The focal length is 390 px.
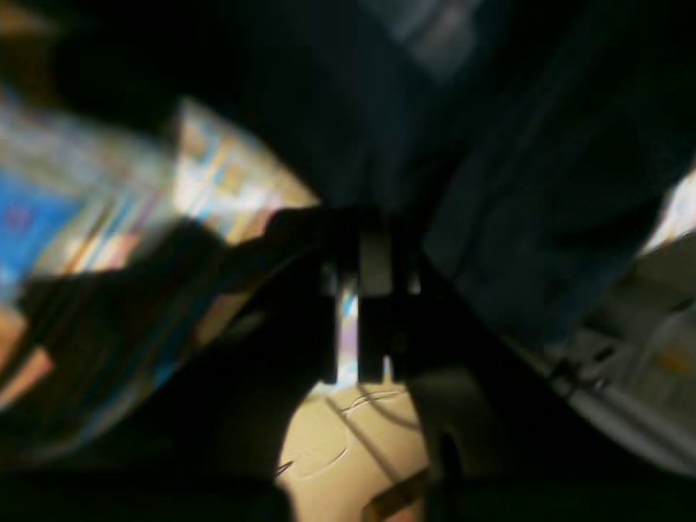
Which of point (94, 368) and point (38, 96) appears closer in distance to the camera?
point (38, 96)

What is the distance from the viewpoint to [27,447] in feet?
0.336

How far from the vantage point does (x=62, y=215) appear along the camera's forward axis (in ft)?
0.276

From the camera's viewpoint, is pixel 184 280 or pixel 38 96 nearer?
pixel 38 96

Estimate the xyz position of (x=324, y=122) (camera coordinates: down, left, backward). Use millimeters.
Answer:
(-37, 6, -105)

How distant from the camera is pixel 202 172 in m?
0.094

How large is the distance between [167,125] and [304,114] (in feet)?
0.107

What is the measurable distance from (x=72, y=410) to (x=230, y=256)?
0.056m

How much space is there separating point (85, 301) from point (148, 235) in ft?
0.069

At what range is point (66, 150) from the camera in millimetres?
79

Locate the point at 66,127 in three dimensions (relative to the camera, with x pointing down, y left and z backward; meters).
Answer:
(-0.026, 0.054, -0.078)

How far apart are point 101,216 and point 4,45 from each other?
3.3cm

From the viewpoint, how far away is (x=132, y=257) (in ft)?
0.309

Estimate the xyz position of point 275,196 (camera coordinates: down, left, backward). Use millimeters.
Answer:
(-17, 19, -105)

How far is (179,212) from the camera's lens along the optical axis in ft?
0.311

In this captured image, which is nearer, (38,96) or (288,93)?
(38,96)

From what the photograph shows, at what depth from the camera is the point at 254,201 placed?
0.338 feet

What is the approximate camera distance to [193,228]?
0.098 metres

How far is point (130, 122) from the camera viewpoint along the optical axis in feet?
0.272

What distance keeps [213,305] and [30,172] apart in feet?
0.161
